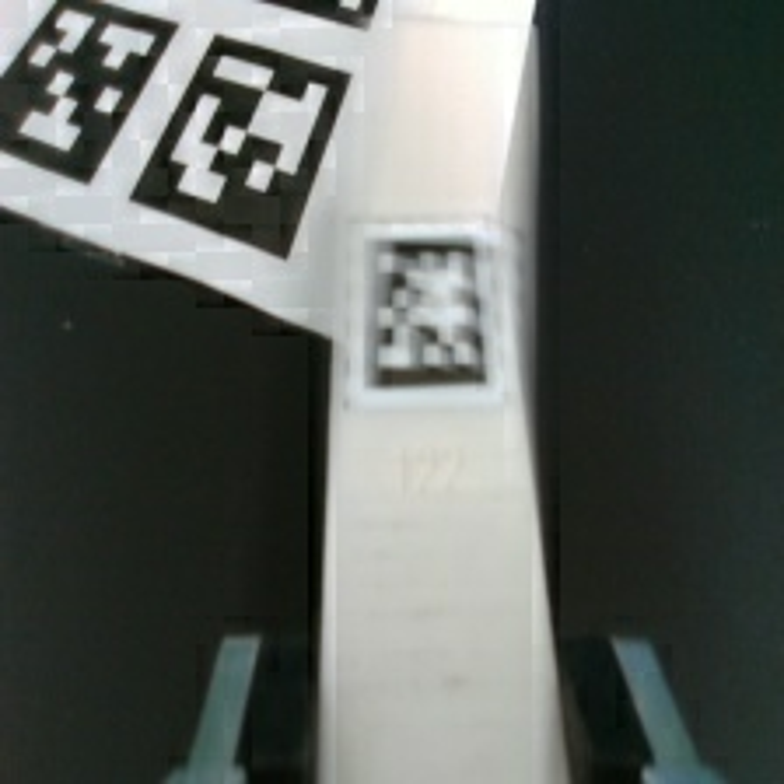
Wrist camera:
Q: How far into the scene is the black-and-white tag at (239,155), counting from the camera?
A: Estimated at 15.8 cm.
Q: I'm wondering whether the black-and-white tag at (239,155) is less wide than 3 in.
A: Yep
